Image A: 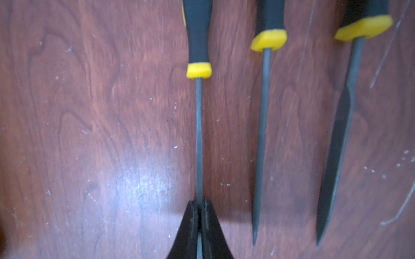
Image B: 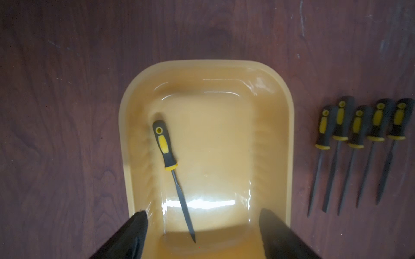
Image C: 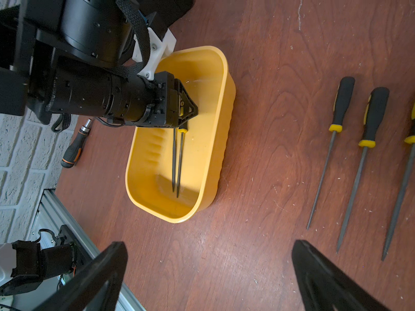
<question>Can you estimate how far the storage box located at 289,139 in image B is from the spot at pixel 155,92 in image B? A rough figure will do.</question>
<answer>about 15 centimeters</answer>
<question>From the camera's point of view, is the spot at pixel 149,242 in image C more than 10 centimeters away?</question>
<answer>yes</answer>
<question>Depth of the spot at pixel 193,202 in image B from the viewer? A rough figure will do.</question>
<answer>about 21 centimeters</answer>
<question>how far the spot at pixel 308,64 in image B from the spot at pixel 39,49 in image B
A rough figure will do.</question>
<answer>about 35 centimeters</answer>
